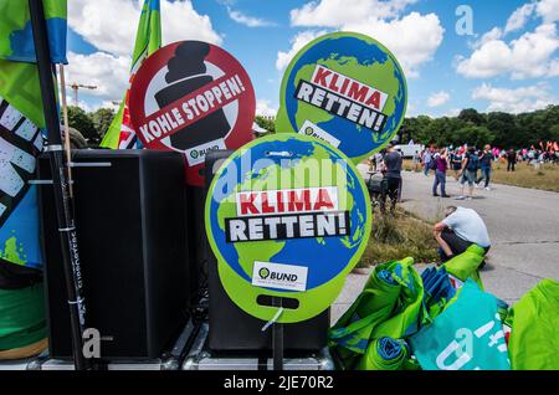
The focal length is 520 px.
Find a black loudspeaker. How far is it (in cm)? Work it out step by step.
Pixel: (123, 252)
Edges: (123, 150), (123, 357)
Span in the image = 357 - 150 = 207 px
Real span: about 58.8 cm
Depth = focal length * real span / span in the image = 520 * 58.8 / 207 = 147.7 cm
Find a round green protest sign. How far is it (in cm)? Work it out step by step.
Pixel: (287, 224)
Edges: (280, 321), (297, 134)
Span in the image = sqrt((297 - 280)^2 + (321 - 134)^2) = 188 px
Real span: about 48.5 cm
Depth = focal length * real span / span in the image = 520 * 48.5 / 188 = 134.1 cm
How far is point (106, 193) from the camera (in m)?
1.436
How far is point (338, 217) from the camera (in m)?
1.334
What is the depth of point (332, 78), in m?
1.710
